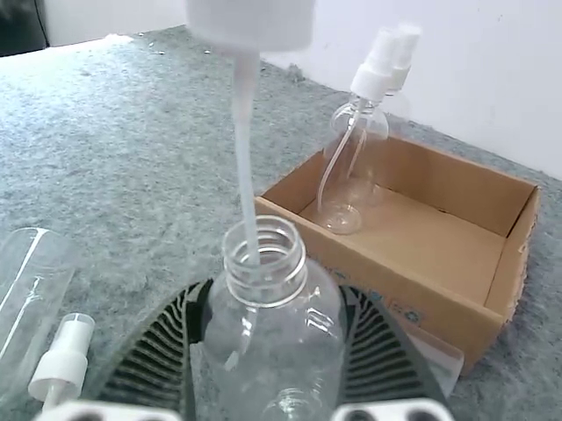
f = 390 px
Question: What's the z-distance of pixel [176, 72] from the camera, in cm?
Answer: 54.3 centimetres

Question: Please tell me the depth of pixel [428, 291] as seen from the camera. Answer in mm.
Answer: 204 millimetres

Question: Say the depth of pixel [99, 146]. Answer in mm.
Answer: 381 millimetres

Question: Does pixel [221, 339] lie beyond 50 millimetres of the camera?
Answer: yes

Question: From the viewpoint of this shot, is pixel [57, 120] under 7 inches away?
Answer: no

